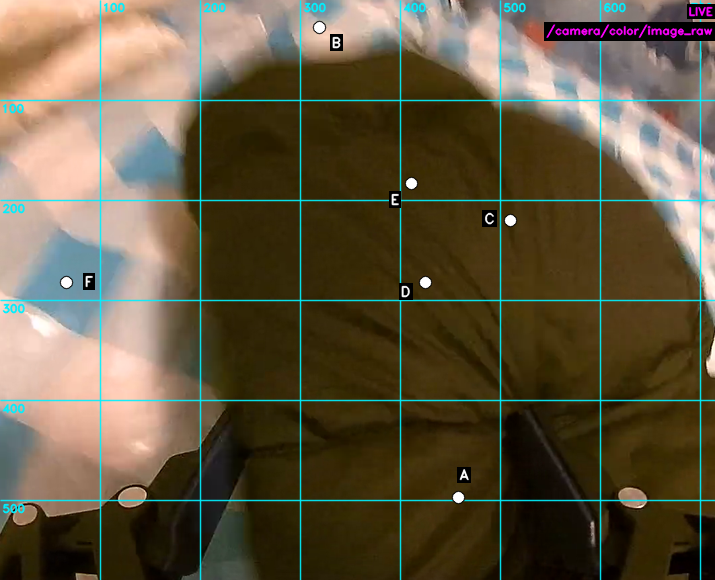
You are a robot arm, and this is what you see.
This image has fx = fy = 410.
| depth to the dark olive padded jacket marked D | 11.4 cm |
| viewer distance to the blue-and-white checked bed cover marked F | 18.6 cm |
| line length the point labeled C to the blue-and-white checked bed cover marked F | 21.7 cm |
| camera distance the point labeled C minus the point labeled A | 3.9 cm |
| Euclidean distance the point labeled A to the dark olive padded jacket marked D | 5.8 cm |
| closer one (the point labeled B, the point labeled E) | the point labeled E |
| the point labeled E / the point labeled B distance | 41.3 cm |
